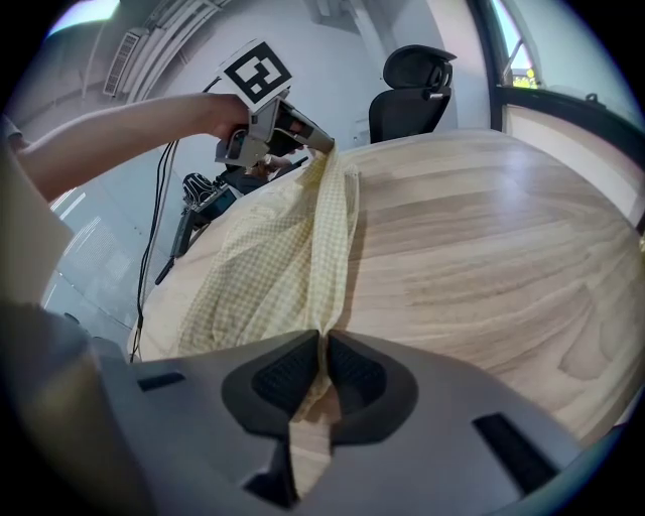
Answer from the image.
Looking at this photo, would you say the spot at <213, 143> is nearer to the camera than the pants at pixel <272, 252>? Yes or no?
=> no
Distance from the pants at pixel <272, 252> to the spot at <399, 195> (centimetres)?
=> approx. 18.2 centimetres
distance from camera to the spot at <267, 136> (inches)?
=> approx. 6.0 inches
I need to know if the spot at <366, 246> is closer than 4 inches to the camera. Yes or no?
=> no
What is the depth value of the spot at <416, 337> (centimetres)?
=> approx. 8.4 centimetres
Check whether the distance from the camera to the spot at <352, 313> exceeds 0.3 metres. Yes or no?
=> no
